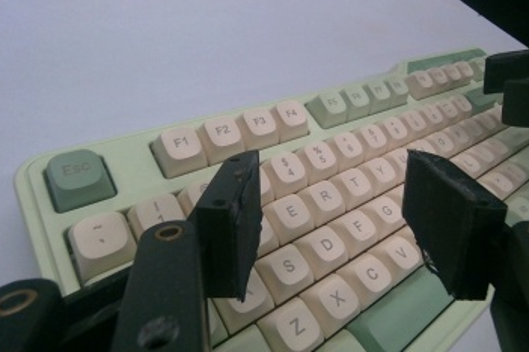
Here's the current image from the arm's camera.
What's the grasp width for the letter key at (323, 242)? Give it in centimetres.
1.7 cm
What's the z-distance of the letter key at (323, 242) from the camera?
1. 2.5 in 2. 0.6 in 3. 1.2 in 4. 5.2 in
4.
